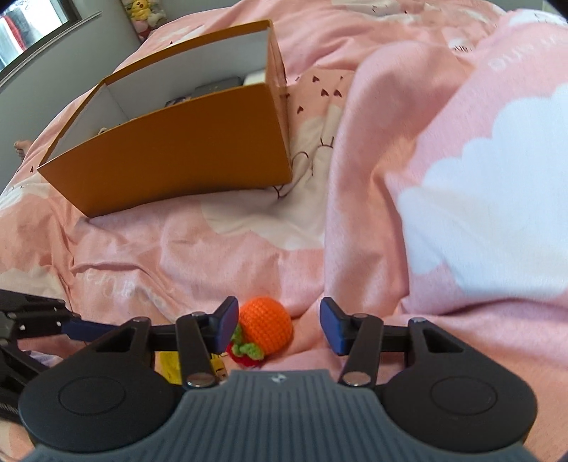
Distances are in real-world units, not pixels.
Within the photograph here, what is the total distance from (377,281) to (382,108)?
0.416 ft

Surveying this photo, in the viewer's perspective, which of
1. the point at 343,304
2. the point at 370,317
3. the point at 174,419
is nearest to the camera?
the point at 174,419

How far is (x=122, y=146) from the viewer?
208mm

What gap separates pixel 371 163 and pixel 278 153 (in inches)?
3.43

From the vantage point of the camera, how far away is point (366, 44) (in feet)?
1.133

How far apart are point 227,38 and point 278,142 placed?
223 mm

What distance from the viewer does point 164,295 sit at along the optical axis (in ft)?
0.729

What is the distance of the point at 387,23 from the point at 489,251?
0.546 meters

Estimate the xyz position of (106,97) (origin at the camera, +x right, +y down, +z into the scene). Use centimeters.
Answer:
(-29.2, -23.9, 33.3)

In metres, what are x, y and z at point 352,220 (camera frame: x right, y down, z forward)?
(0.047, -0.012, 0.168)

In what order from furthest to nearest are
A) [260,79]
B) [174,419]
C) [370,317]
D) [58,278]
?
[260,79], [58,278], [370,317], [174,419]

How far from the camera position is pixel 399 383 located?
0.176 feet

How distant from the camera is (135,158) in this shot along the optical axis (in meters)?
0.223

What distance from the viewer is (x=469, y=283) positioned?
94mm

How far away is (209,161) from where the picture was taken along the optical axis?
0.236 metres

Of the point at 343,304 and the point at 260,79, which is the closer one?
the point at 343,304

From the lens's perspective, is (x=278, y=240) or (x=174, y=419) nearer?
(x=174, y=419)

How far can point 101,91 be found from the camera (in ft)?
1.043

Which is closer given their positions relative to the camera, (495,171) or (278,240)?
(495,171)

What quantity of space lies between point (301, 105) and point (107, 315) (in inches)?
12.88

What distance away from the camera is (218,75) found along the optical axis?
1.145ft

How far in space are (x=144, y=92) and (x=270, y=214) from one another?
12.74 inches

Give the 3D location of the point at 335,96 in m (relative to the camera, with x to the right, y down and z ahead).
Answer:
(0.064, -0.162, 0.267)
